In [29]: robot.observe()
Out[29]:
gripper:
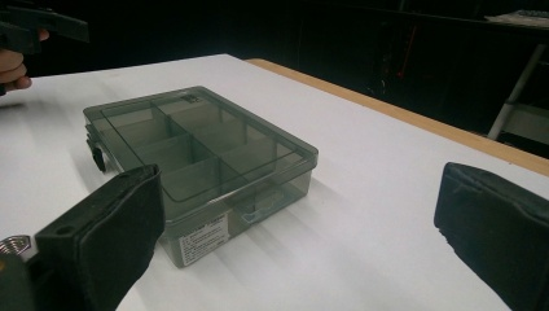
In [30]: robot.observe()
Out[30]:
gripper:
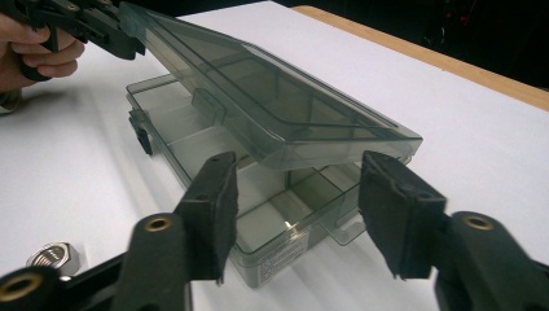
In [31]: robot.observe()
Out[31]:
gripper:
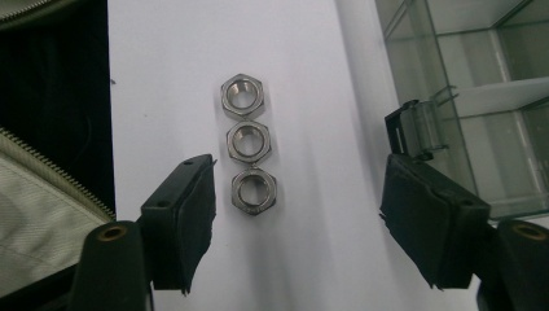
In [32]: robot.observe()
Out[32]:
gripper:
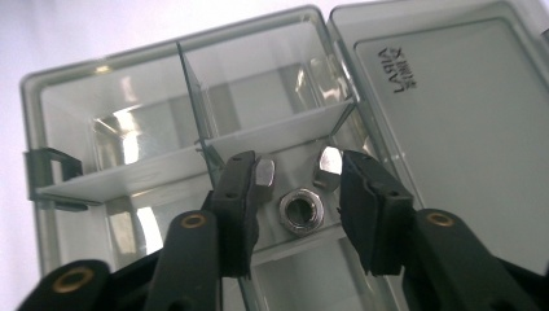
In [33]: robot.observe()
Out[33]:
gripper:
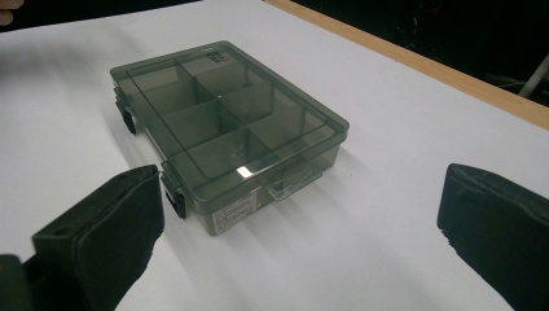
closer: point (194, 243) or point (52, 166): Point (194, 243).
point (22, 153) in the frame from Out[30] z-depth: 9 inches.
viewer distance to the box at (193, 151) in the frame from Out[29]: 11 inches.
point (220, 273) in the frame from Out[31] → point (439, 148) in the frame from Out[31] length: 4 inches.
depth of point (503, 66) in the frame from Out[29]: 57 inches.
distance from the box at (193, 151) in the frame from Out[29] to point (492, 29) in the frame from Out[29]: 43 inches.
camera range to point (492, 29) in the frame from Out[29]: 35 inches.
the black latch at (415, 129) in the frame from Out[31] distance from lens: 5 inches.
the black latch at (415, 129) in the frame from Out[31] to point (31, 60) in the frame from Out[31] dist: 9 inches.
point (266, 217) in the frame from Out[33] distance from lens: 9 inches.
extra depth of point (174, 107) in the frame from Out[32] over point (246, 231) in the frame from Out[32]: 3 inches.
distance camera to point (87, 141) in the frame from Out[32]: 6 inches.
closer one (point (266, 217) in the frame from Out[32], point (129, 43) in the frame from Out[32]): Point (266, 217) in the frame from Out[32].
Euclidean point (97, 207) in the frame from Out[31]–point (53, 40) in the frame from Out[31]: 5 inches.
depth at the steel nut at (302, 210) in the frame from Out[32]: 6 inches.
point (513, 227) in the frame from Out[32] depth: 6 inches.
